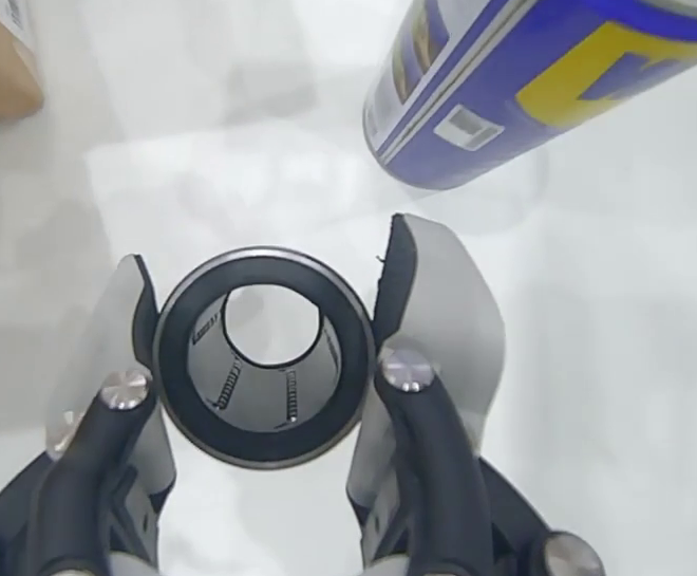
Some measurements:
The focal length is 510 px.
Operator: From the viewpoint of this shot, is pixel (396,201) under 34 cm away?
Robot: Yes.
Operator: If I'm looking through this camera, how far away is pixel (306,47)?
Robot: 22.9 cm.
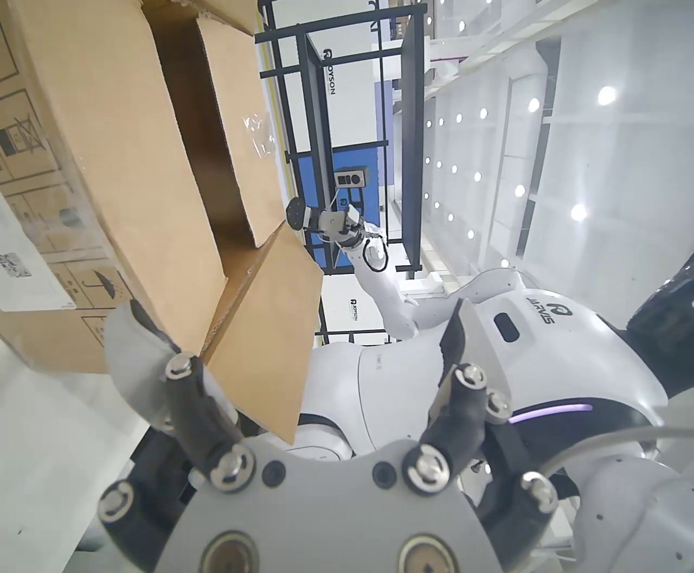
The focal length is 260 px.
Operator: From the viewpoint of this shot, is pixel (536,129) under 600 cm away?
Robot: Yes.
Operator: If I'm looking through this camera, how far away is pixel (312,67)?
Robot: 83.7 cm.
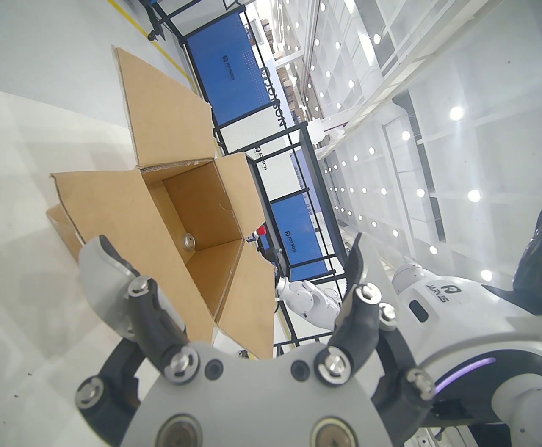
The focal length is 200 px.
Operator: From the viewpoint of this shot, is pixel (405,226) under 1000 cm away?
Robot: Yes.
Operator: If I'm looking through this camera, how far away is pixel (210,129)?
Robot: 45.0 cm.
